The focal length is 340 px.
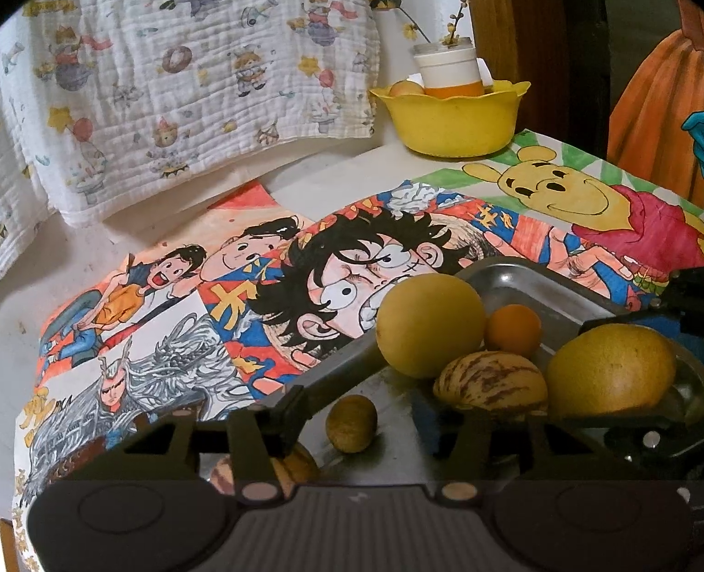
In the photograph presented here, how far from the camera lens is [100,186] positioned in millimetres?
266

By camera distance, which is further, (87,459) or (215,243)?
(215,243)

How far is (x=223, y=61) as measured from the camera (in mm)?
316

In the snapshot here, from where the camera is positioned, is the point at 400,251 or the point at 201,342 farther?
the point at 400,251

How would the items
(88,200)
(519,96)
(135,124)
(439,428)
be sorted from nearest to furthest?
1. (439,428)
2. (88,200)
3. (135,124)
4. (519,96)

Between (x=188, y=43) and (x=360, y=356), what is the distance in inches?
15.12

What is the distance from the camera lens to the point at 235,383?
0.211m

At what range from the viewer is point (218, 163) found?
1.218ft

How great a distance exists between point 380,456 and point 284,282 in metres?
0.175

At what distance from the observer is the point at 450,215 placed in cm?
31.4

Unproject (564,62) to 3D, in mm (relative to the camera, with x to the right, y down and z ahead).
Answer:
(396, -438, 446)

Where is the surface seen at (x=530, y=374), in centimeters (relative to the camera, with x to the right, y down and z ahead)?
(7.4, 3.6, 12.4)

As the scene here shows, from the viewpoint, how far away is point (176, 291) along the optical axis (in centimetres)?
31.7

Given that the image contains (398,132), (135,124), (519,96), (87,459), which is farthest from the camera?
(398,132)

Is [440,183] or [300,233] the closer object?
[300,233]

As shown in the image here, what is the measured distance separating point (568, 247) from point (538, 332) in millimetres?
107

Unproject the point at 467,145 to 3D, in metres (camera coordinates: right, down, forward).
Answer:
(0.145, -0.182, 0.391)

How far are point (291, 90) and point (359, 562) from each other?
1.482 feet

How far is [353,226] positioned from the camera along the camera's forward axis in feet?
1.073

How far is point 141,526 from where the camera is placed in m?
0.038

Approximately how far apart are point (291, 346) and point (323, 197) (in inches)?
9.08

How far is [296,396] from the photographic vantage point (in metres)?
0.131

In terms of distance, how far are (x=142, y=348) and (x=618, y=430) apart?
33.2cm
